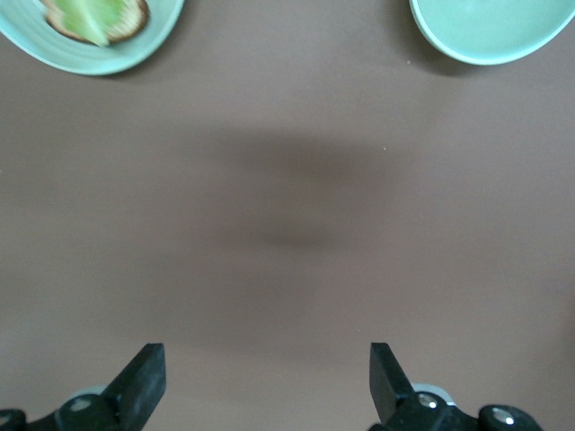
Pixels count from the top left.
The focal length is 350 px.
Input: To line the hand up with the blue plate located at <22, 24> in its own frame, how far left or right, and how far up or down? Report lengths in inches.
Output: 9.2 inches left and 8.9 inches up
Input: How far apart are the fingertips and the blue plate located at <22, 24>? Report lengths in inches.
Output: 14.5 inches
